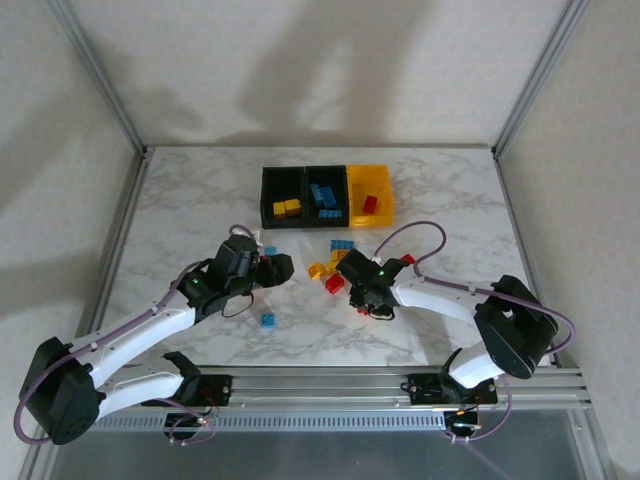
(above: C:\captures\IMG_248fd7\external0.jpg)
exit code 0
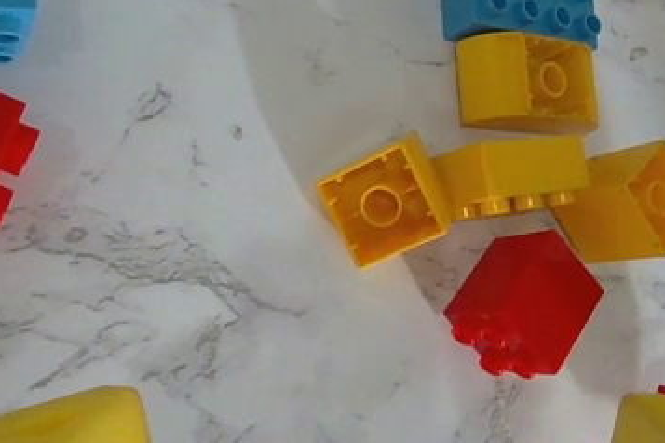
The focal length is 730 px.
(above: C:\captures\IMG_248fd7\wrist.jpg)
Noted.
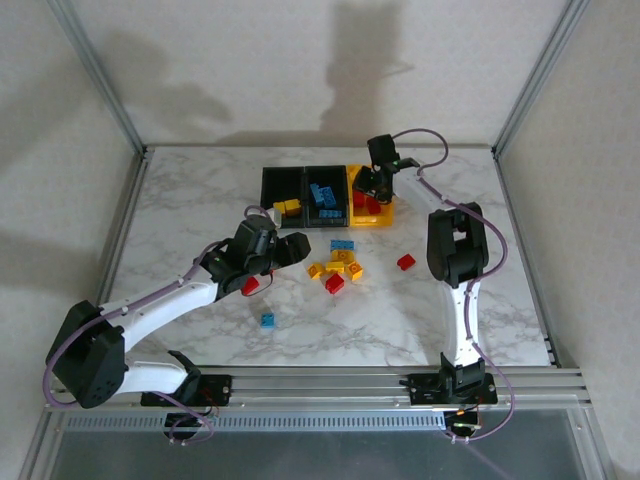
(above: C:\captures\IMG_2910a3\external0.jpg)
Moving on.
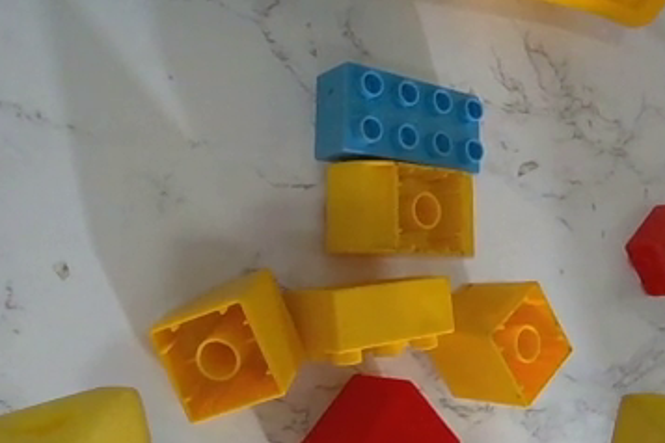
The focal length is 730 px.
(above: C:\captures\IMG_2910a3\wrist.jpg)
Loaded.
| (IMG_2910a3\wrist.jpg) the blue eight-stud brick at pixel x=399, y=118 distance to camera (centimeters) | 26.1 |
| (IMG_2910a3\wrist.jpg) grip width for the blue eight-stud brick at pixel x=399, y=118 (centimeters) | 3.0 |
